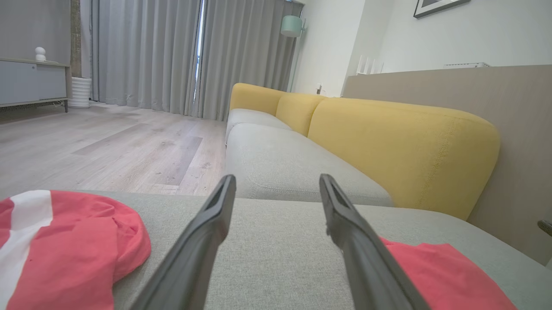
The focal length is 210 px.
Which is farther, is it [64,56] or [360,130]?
[64,56]

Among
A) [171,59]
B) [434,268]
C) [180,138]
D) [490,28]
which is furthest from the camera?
[171,59]

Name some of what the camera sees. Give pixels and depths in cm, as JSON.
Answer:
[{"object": "striped garment", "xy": [64, 250], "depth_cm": 17.2}]

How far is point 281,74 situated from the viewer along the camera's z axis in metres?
3.526

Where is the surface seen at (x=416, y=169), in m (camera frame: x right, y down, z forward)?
(0.495, 0.018, 0.736)

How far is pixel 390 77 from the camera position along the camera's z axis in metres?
1.335

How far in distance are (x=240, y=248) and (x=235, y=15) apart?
12.207 ft

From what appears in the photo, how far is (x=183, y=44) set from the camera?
3085 mm

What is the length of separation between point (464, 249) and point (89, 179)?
1484 mm

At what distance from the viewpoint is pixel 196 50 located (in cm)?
315.3

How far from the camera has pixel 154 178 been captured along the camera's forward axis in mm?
1200

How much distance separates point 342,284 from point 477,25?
160.8 cm

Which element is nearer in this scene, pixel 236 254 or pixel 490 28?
pixel 236 254

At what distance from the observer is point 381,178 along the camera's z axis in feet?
2.887

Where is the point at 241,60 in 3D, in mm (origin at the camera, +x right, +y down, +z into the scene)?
(-548, -1645, 3326)

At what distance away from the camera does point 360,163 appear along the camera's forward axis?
102.8 centimetres

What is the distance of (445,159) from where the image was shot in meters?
0.677

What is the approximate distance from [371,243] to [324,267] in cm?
23.9
